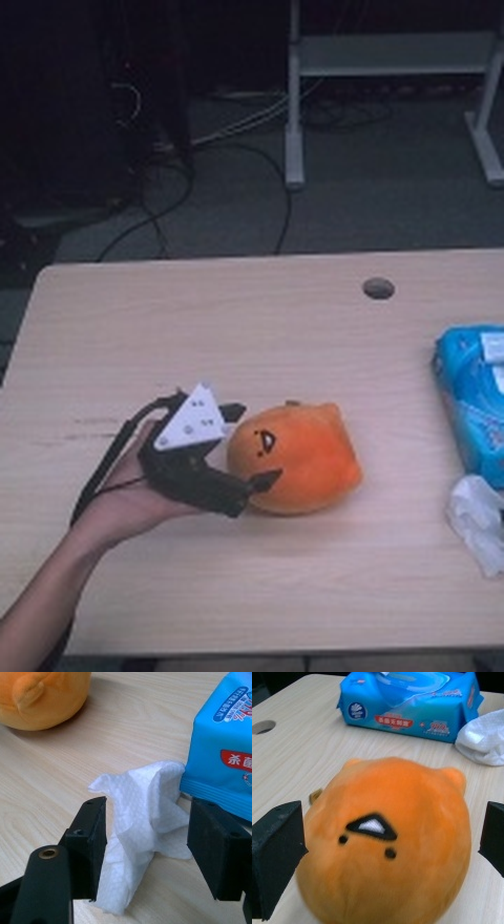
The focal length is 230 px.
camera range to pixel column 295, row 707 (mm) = 458
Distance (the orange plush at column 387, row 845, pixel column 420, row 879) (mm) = 25
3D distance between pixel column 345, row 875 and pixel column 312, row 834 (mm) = 32
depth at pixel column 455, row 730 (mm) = 319
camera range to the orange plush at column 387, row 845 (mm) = 118
